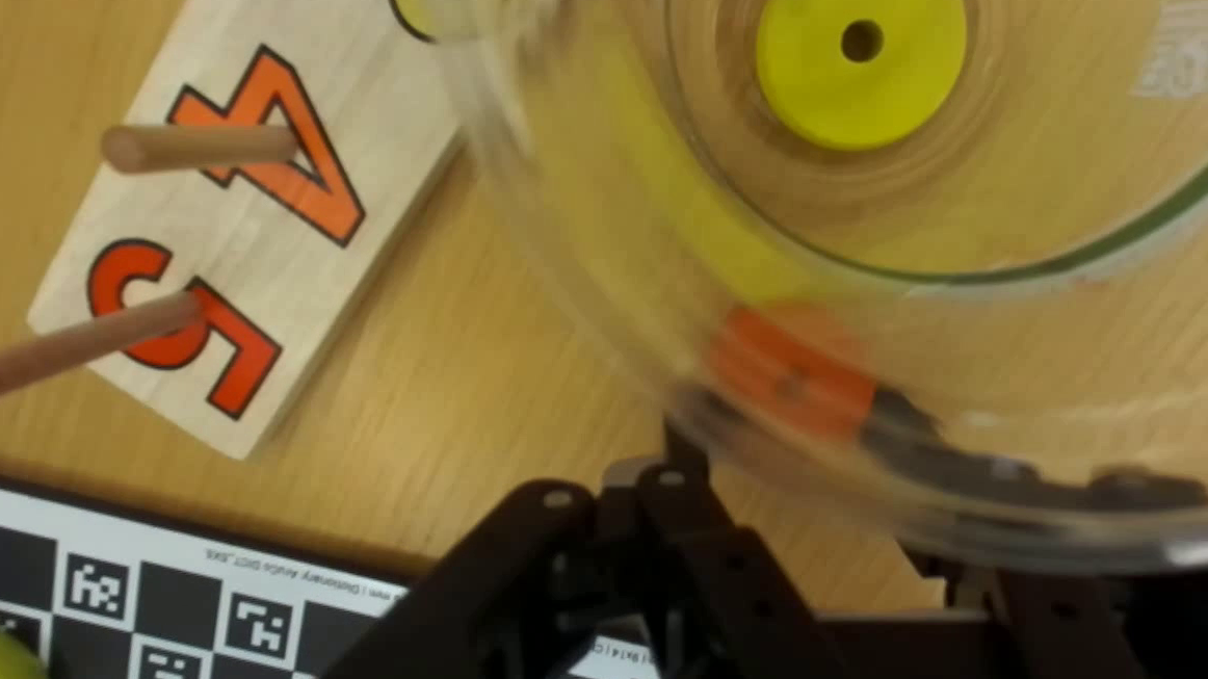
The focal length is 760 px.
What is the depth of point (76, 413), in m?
0.18
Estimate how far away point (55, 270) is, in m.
0.16
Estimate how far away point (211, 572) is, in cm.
17.9
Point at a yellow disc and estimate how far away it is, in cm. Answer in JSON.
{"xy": [883, 85], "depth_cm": 13.9}
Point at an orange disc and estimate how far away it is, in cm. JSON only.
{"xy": [794, 360], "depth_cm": 16.4}
